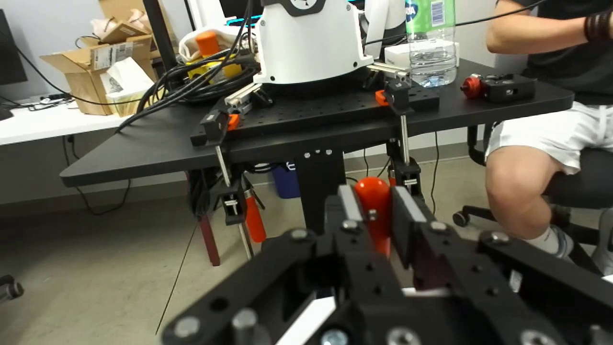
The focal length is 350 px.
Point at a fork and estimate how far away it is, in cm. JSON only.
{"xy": [374, 191], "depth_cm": 16.4}
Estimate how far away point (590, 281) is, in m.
0.10
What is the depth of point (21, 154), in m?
2.04
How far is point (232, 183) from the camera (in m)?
0.39
